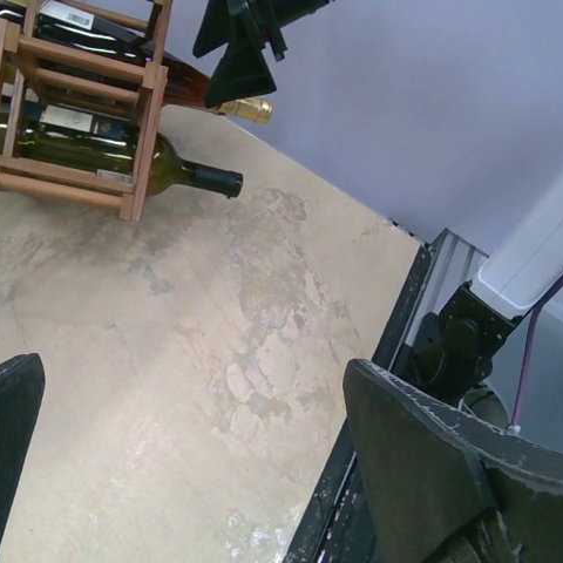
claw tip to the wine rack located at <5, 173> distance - 32.4 cm
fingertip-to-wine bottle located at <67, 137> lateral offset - 14.6 cm left
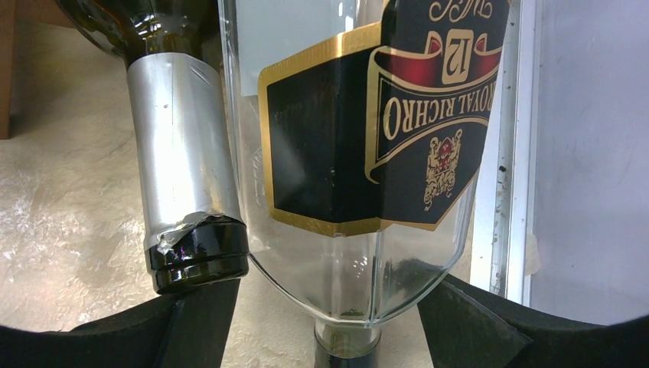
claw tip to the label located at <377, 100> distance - 9.9 cm
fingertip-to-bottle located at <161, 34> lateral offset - 4.1 cm left
